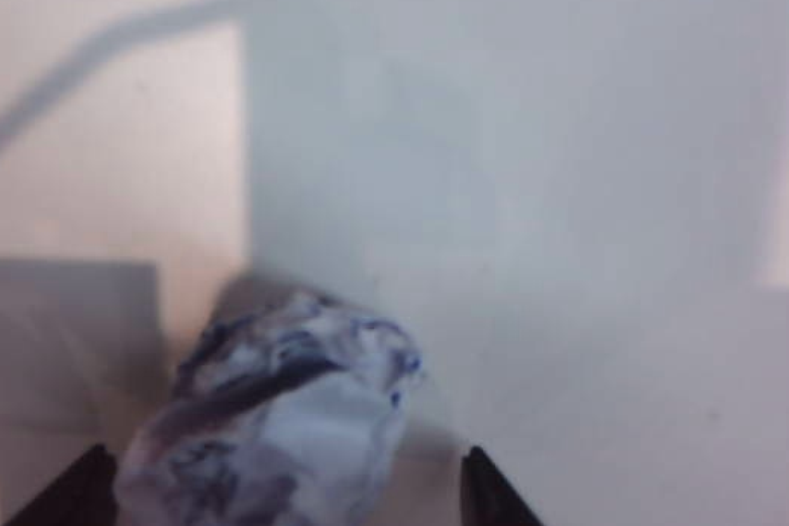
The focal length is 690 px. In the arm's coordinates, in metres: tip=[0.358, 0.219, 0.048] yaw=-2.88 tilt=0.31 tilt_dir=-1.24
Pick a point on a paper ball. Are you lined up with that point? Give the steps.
Paper ball: at (274, 437)
Going straight down, the gripper lands at: (294, 473)
Error right in the image ≈ -0.001 m
Error up in the image ≈ 0.012 m
Image right, in the arm's axes = (cos(yaw), sin(yaw)) = (cos(-2.88), sin(-2.88)) = (-0.966, -0.259)
Image up, in the arm's axes = (-sin(yaw), cos(yaw)) = (0.259, -0.966)
Move = error right × image right + error up × image up = -0.001 × (-0.966, -0.259) + 0.012 × (0.259, -0.966) = (0.004, -0.011) m
New position = tip + move = (0.358, 0.219) + (0.004, -0.011) = (0.362, 0.208) m
Distance to move = √(0.004² + (-0.011)²) = 0.012 m
Lined up (within 0.02 m)? 0.012 < 0.02, so yes
